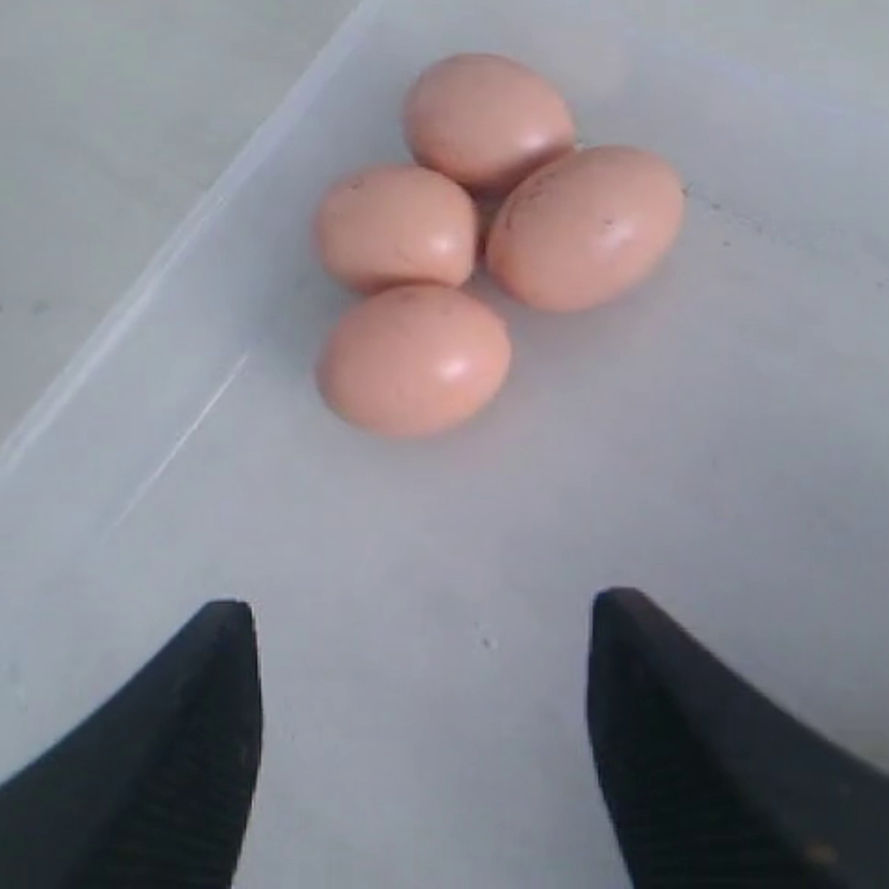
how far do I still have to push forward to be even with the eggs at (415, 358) 139 mm
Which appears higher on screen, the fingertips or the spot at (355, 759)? the fingertips
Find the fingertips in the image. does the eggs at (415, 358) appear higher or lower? higher
